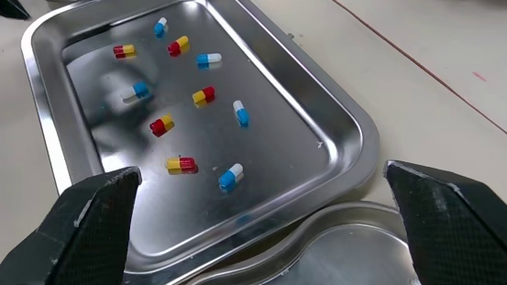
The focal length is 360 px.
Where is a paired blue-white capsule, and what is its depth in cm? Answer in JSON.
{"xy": [240, 111], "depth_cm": 28.0}
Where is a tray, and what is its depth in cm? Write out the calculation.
Pixel: (307, 147)
Endpoints: (56, 178), (300, 49)
Size in pixels = √((300 − 56)² + (178 − 49)²) = 276 px
True size ≈ 21.0 cm
Distance from the camera = focal length × true size ÷ size in pixels = 360 × 21.0 ÷ 276 = 27.4 cm
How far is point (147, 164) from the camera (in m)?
0.27
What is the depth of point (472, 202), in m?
0.07
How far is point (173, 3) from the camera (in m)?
0.39
